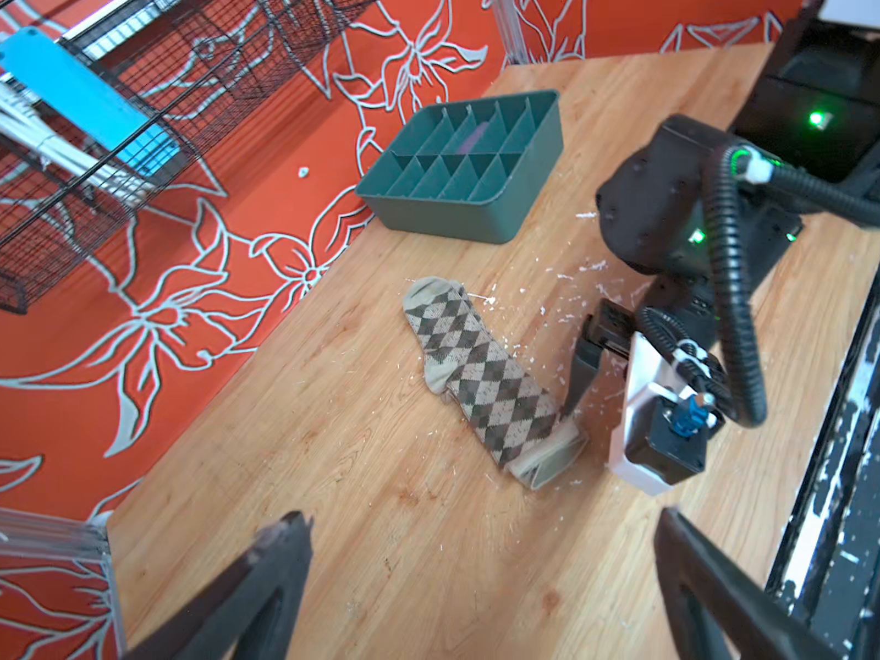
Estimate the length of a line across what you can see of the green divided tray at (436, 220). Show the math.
Physical size ~ 34.5 cm
Edges: (356, 188), (556, 162)
Apparent size = sqrt((556 - 356)**2 + (188 - 162)**2) = 202 px
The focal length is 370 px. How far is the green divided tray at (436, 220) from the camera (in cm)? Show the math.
Depth = focal length * physical size / apparent size = 370 * 34.5 / 202 = 63.2 cm
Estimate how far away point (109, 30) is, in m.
0.420
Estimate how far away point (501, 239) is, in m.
0.541
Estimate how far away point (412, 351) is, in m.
0.510
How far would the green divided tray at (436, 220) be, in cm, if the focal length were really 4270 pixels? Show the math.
Depth = focal length * physical size / apparent size = 4270 * 34.5 / 202 = 729.3 cm
